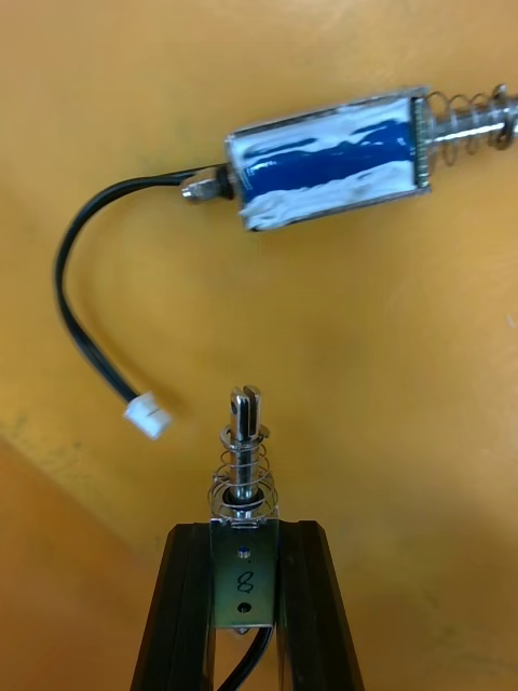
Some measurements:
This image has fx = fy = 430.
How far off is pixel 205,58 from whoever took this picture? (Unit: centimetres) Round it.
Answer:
7
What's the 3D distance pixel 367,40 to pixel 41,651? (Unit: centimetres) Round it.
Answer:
14
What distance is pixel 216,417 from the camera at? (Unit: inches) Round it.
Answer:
4
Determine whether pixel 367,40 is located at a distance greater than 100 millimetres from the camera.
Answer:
no
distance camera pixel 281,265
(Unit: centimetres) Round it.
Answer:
9
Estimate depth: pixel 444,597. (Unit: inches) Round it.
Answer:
5
